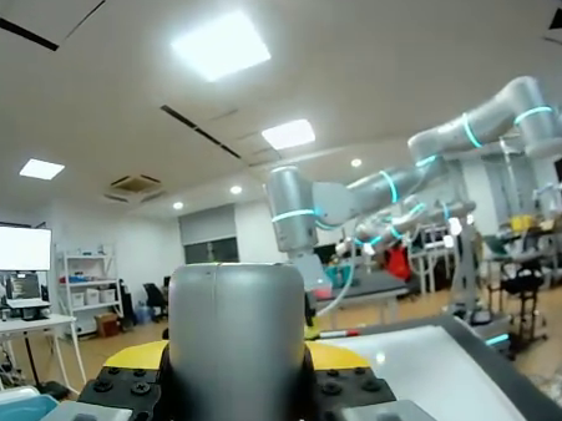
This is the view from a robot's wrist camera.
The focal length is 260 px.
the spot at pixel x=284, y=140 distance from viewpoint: 357.6cm
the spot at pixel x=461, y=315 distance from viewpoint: 175.1cm
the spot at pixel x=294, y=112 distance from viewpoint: 295.5cm
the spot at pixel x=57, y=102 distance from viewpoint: 163.9cm
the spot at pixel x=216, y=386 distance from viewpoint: 6.5cm
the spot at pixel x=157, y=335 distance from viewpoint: 350.2cm
